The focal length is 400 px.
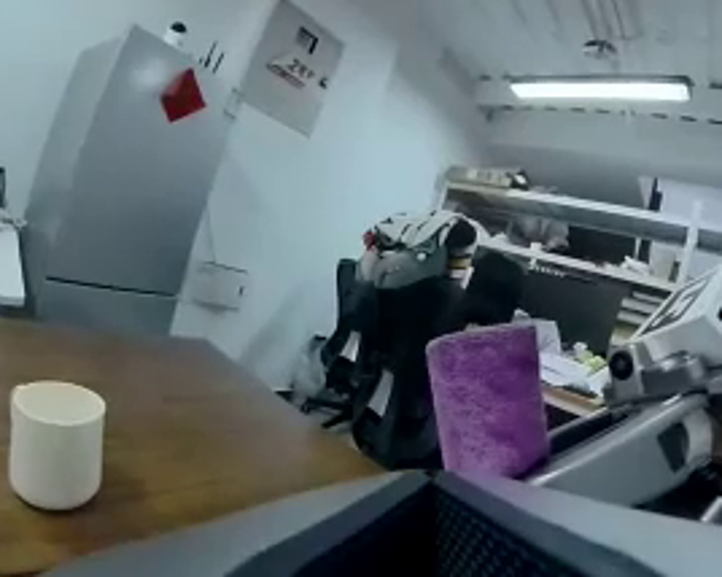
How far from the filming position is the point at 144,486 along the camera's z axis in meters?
0.40

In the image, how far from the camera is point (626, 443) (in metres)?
0.14

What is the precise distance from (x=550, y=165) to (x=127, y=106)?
11.706 feet

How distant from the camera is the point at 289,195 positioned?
226.5 cm

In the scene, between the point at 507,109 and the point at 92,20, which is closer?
the point at 92,20

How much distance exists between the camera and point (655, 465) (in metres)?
0.14

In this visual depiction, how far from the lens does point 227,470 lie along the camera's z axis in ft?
1.58

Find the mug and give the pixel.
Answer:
(57, 446)

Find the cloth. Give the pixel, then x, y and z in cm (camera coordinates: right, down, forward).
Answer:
(488,395), at (5.3, 4.5, 16.1)

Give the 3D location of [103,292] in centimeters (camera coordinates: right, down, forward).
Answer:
(-91.5, 2.0, 135.8)

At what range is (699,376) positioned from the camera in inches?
6.40

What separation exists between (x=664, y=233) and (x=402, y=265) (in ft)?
7.38

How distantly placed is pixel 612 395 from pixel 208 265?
6.689ft

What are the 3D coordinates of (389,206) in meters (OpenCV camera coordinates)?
(0.203, -0.610, 2.963)

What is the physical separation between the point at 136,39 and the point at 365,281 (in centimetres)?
112.4

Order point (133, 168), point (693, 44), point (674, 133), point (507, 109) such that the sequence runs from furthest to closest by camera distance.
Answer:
point (507, 109) > point (674, 133) > point (693, 44) > point (133, 168)

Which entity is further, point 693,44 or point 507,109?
point 507,109

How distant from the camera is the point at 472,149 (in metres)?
3.67

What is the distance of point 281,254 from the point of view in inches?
92.25
